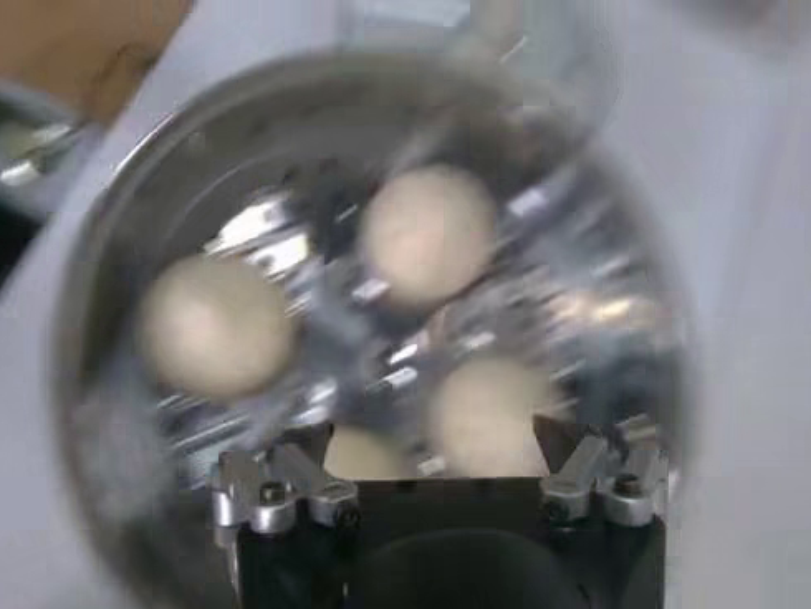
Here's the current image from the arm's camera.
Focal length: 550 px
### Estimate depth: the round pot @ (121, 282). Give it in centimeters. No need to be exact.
26 cm

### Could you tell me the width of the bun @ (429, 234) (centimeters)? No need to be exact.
8 cm

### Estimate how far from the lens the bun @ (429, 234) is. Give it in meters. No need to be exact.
0.29 m

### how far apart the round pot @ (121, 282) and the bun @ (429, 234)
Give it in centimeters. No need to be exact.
15 cm

